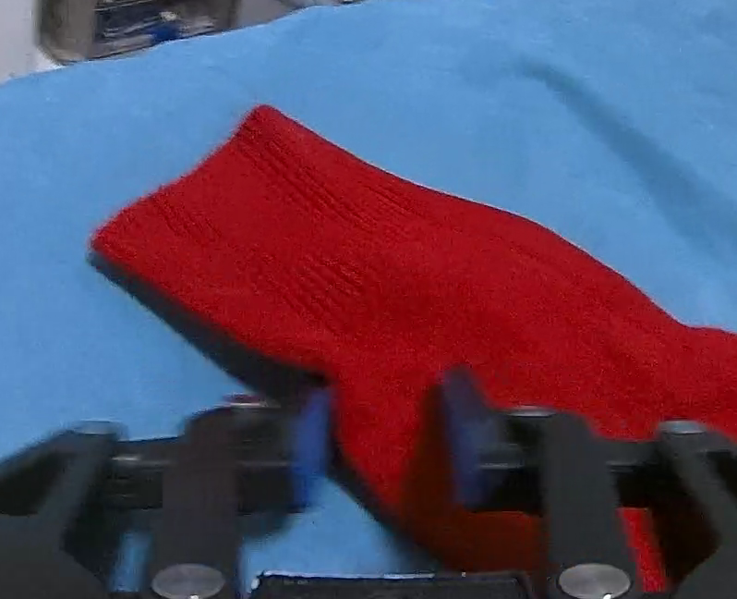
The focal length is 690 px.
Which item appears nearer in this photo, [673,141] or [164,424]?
[164,424]

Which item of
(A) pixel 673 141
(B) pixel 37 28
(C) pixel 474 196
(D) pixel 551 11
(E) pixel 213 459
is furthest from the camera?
(B) pixel 37 28

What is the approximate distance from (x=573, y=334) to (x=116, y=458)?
121 millimetres

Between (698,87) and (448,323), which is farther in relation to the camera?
(698,87)

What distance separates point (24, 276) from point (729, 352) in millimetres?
196

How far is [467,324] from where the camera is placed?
16.8cm

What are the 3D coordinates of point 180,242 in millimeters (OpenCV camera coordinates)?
(-48, -14, 167)

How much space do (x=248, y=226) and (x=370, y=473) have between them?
76 mm

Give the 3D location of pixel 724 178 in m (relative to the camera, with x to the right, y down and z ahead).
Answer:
(0.166, -0.053, 0.282)

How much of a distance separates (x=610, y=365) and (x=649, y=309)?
3.6 cm

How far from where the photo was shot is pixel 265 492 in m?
0.095

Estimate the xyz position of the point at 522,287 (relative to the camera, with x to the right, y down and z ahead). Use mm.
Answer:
(42, -3, 182)

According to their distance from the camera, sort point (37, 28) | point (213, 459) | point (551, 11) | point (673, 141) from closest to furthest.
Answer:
point (213, 459) → point (673, 141) → point (551, 11) → point (37, 28)

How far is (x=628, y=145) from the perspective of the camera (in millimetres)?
261

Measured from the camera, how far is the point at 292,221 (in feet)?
0.588

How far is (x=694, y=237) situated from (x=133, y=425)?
215mm

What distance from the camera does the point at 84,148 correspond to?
186 millimetres

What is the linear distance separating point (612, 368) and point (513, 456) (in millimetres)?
80

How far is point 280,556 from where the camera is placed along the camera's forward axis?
0.428 feet

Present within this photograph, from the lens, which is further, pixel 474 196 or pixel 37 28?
pixel 37 28

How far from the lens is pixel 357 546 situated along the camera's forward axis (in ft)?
0.432

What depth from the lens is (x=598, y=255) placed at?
0.216 meters

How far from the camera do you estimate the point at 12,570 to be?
61mm
